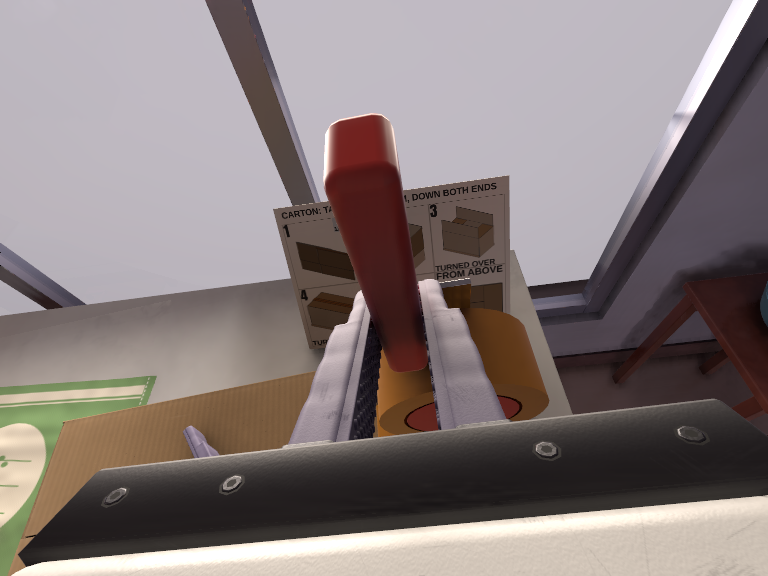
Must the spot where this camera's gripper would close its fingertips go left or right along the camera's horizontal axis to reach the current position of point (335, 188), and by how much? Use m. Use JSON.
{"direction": "left", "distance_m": 0.022}

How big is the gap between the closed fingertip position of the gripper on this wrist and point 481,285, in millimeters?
553

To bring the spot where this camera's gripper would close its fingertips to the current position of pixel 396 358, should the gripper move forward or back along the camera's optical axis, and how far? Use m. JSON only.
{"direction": "back", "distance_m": 0.023}

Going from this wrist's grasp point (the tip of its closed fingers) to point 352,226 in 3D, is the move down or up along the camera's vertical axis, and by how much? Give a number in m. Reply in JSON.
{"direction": "up", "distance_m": 0.027}

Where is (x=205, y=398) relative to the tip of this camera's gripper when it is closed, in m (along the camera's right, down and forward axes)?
(-0.246, 0.138, 0.290)

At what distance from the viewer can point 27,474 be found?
0.719 m

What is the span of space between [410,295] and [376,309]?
15 millimetres

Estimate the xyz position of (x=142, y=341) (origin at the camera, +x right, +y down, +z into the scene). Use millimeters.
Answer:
(-560, 124, 870)

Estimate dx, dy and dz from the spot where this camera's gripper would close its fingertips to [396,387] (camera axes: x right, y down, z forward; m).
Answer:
(-0.002, 0.049, 0.012)

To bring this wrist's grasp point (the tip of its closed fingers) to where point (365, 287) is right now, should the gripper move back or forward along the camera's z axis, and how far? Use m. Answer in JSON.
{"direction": "back", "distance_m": 0.071}

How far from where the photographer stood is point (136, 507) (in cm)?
7.0

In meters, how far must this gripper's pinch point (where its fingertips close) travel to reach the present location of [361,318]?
0.047

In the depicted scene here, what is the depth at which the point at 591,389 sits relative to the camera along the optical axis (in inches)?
56.49

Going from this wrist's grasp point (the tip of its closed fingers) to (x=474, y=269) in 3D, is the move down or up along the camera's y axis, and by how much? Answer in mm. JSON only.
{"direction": "up", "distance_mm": 44}

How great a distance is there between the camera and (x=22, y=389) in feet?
2.738

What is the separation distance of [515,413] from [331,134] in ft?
0.695

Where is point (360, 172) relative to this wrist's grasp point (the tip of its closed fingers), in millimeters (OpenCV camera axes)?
(-15, -40, -109)

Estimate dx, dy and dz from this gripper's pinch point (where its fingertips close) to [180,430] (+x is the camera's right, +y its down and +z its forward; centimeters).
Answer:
(-26.7, 17.2, 26.9)

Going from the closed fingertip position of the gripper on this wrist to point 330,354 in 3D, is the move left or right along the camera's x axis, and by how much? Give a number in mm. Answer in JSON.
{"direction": "left", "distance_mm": 29}

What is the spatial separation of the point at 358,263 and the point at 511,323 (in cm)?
14.1
